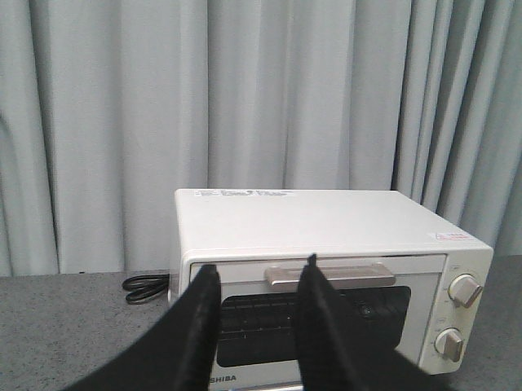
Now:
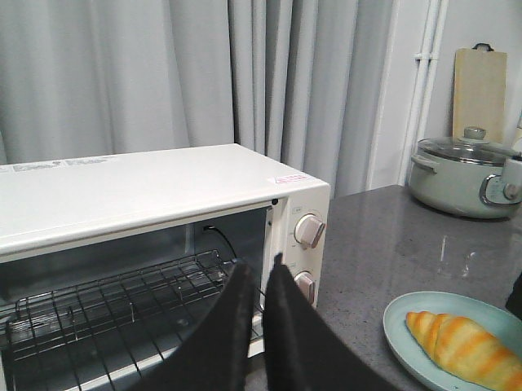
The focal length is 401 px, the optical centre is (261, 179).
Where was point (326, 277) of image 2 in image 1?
[475, 338]
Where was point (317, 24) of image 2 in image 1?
[496, 78]
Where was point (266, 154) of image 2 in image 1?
[422, 200]
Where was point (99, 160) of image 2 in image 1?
[281, 193]
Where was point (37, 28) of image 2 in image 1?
[247, 82]
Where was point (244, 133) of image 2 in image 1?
[402, 178]
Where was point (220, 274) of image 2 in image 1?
[366, 312]
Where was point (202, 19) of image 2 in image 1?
[378, 73]
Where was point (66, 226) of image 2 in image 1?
[263, 247]
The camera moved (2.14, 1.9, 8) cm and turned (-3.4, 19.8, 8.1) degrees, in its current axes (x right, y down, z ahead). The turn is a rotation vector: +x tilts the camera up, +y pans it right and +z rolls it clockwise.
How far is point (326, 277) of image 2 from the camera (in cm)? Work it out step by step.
Same point in image 1: (475, 338)
Lens distortion: small
Corrected for the turn = (475, 338) rotated by (3.4, -19.8, -8.1) degrees = (333, 276)
Disparity in x = 333 - 326 = 7 px, too small to triangulate
Depth by eye ≈ 63.4 cm
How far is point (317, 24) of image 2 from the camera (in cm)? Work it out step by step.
Same point in image 1: (496, 78)
Lens distortion: small
Corrected for the turn = (496, 78) rotated by (3.4, -19.8, -8.1) degrees = (323, 46)
Disparity in y = 46 - 24 = 22 px
Pixels from centre = 46 - 179 = -133 px
Depth = (focal length · move down - pixels from centre · move ahead) / disparity = (401 · 1.9 - (-133) · 8) / 22 = (761.9 - (-1064)) / 22 = 1825.9 / 22 = 83.0 cm
